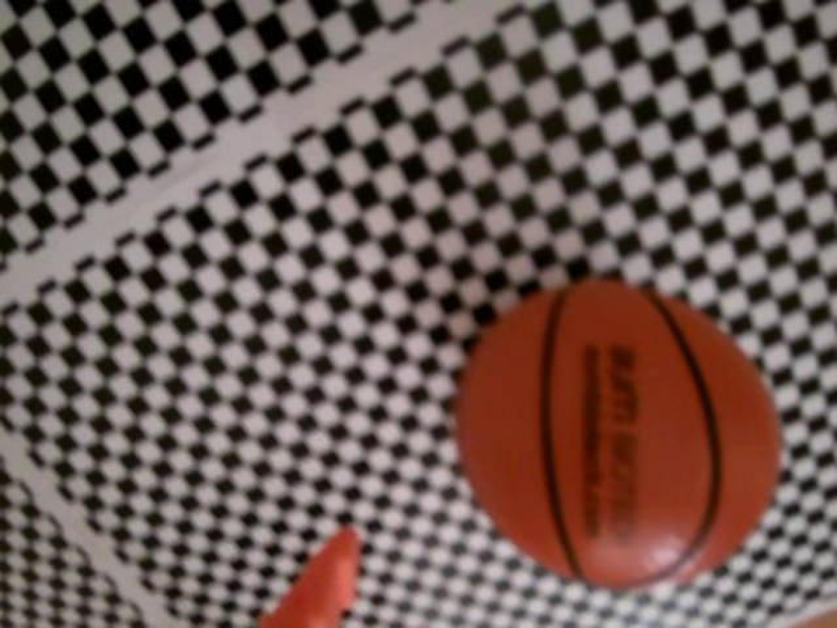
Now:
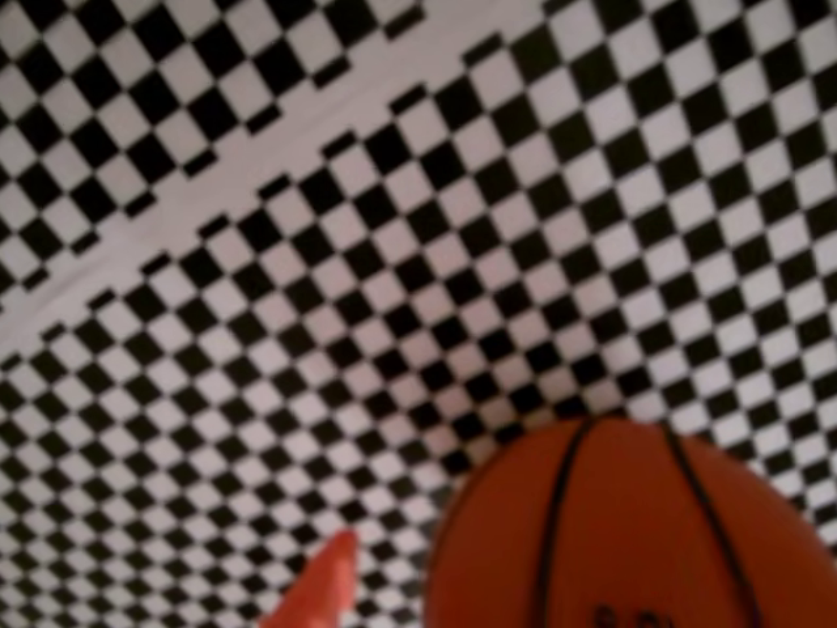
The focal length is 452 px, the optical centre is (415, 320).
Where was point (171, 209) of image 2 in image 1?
[277, 117]
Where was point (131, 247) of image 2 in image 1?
[241, 145]
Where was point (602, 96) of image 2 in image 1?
[592, 50]
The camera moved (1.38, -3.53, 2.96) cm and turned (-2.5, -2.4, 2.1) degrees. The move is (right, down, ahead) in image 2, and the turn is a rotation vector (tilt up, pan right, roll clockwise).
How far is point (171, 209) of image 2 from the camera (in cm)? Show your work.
Same point in image 1: (277, 117)
Lens distortion: small
Without the rotation = (277, 117) rotated by (2.5, 2.4, -2.1) degrees = (287, 100)
Parallax in x = 287 - 171 = 116 px
Pixels from centre = 287 - 415 = -128 px
Depth = (focal length * move right - pixels from centre * move ahead) / parallax = (452 * 1.38 - (-128) * 2.96) / 116 = (623.76 - (-378.88)) / 116 = 1002.64 / 116 = 8.6 cm
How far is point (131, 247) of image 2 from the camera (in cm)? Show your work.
Same point in image 1: (241, 145)
Lens distortion: small
Without the rotation = (241, 145) rotated by (2.5, 2.4, -2.1) degrees = (253, 131)
Parallax in x = 253 - 131 = 122 px
Pixels from centre = 253 - 415 = -162 px
Depth = (focal length * move right - pixels from centre * move ahead) / parallax = (452 * 1.38 - (-162) * 2.96) / 122 = (623.76 - (-479.52)) / 122 = 1103.28 / 122 = 9.0 cm
